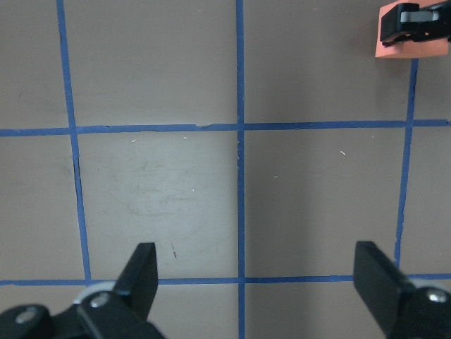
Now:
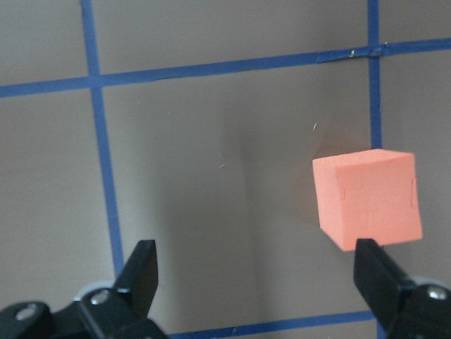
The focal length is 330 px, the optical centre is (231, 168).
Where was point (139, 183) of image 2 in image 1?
[258, 16]
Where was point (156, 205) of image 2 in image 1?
[266, 32]
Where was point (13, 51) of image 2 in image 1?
out of view
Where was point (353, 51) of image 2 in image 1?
out of view
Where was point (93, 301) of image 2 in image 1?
on the gripper
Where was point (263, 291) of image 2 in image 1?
[328, 101]
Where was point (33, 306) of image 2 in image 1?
on the gripper
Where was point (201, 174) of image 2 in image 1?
[299, 13]
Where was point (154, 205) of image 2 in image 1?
[265, 32]
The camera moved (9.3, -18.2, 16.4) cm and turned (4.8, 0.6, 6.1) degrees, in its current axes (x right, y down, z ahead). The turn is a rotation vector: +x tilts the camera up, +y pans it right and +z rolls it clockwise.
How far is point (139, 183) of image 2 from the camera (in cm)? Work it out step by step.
Match in image 1: (258, 16)
Lens distortion: small
Without the rotation = (258, 16) rotated by (-4.8, -0.6, -6.1) degrees = (239, 47)
Parallax in y = 47 - 183 = -136 px
Pixels from centre = 47 - 168 = -121 px
Depth = (focal length * move down - pixels from centre * move ahead) / parallax = (330 * (-18.2) - (-121) * 16.4) / (-136) = (-6006 - (-1984.4)) / (-136) = -4021.6 / (-136) = 29.6 cm
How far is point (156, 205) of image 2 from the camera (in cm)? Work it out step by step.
Match in image 1: (266, 32)
Lens distortion: small
Without the rotation = (266, 32) rotated by (-4.8, -0.6, -6.1) degrees = (249, 61)
Parallax in y = 61 - 205 = -144 px
Pixels from centre = 61 - 168 = -107 px
Depth = (focal length * move down - pixels from centre * move ahead) / parallax = (330 * (-18.2) - (-107) * 16.4) / (-144) = (-6006 - (-1754.8)) / (-144) = -4251.2 / (-144) = 29.5 cm
